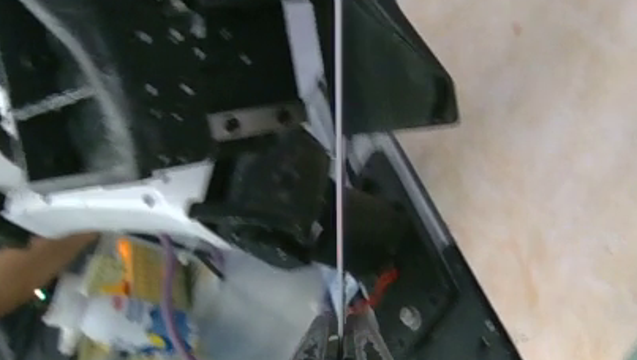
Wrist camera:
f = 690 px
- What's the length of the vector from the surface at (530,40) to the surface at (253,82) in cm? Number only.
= 28.2
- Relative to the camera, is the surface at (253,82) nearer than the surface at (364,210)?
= Yes.
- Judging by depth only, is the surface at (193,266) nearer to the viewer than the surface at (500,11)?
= No.
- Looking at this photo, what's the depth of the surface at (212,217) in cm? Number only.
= 44.6
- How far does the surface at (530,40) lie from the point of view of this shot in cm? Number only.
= 46.6
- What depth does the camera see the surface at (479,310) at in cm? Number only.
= 41.4
